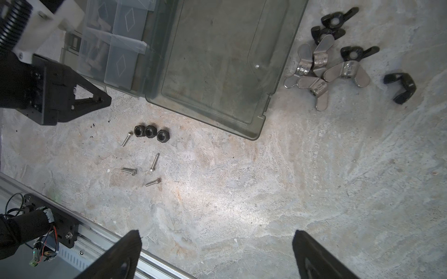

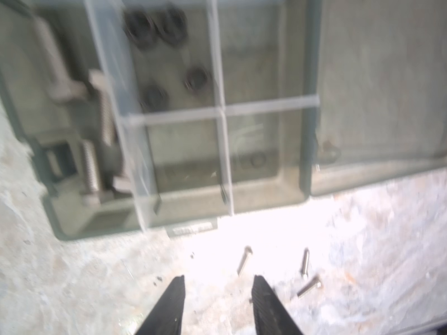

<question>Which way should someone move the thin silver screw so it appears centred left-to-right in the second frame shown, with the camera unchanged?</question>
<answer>left</answer>
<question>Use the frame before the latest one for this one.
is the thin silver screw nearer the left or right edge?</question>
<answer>left</answer>
